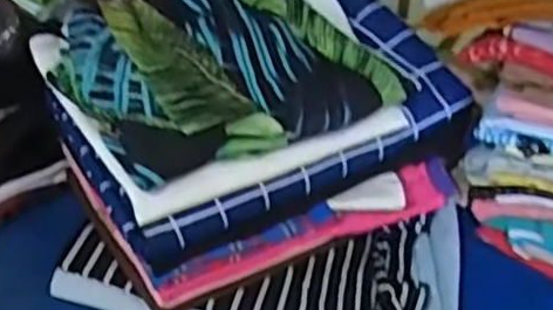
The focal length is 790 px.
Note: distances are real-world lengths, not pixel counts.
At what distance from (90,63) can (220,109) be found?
4.31 inches

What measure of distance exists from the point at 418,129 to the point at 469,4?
0.109 m

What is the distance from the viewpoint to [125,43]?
621 millimetres

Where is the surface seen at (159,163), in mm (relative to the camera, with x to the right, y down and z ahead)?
(-81, 6, 544)

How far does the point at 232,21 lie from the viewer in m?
0.654

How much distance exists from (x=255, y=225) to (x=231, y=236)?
22mm

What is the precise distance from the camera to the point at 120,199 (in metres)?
0.581

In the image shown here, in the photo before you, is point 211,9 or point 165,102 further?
point 211,9

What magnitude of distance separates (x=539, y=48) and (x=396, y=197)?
160 mm

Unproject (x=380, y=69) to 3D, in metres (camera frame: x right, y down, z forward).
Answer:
(0.083, -0.069, 0.640)

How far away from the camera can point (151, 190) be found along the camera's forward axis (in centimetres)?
54.4

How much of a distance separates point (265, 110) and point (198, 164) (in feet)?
0.232

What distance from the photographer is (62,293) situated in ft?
2.061

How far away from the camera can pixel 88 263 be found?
0.642 metres

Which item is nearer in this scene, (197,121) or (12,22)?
(197,121)

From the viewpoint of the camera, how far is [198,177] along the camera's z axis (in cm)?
55.8

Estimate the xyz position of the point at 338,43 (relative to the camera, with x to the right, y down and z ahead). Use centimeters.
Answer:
(5.1, -9.3, 66.5)

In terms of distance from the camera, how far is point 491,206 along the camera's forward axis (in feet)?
2.328

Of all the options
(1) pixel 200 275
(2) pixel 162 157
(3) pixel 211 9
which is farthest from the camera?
(3) pixel 211 9

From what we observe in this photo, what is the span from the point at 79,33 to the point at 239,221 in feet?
0.661

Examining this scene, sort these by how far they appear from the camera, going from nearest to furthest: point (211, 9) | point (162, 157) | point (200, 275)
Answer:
1. point (162, 157)
2. point (200, 275)
3. point (211, 9)

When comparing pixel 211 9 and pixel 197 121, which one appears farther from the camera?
pixel 211 9

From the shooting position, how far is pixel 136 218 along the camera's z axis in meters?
0.552
